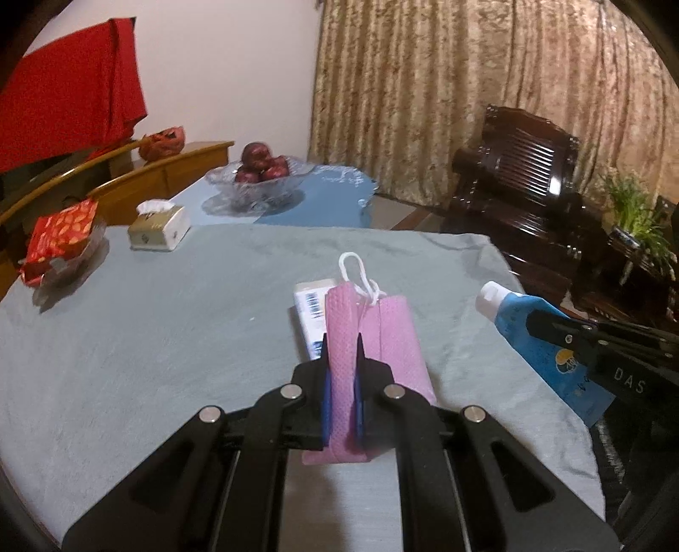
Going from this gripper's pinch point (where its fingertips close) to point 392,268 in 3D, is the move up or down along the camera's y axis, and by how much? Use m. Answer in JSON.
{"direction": "up", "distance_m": 0.049}

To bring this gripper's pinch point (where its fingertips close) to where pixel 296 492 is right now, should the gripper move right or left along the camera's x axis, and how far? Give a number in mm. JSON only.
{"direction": "left", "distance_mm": 35}

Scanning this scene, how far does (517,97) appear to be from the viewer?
1.173 metres

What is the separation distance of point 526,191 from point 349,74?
67.77 inches

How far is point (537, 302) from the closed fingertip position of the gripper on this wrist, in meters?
0.136

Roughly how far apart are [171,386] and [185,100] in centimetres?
167.5

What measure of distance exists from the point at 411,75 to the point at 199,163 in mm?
1704

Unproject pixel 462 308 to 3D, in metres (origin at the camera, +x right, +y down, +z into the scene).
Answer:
(0.166, 0.041, 0.331)

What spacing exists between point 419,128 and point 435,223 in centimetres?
80.7

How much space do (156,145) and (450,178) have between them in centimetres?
200.4

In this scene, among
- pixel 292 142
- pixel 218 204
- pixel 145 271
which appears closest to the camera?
pixel 145 271

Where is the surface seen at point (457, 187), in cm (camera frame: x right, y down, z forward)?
(59.6, -46.4, 119.1)

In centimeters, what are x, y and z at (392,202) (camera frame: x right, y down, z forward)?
(42.4, -62.6, 207.5)

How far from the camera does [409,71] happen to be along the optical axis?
1546 millimetres

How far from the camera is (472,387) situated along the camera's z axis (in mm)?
234

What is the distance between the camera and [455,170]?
110.3 centimetres

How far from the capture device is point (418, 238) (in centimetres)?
44.6

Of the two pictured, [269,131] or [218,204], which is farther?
[269,131]

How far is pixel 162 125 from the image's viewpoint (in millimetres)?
1054

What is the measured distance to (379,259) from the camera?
15.92 inches

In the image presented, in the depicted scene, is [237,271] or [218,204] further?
[218,204]

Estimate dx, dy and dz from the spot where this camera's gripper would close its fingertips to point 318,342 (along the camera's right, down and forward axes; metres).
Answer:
(-0.021, 0.025, 0.108)

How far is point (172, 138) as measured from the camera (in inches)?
37.33

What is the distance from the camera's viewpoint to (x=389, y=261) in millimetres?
402

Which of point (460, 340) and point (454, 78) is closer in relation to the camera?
point (460, 340)

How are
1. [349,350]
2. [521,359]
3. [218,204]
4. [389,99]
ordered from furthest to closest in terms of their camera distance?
[389,99], [218,204], [521,359], [349,350]

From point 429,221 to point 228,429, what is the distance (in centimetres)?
192.6
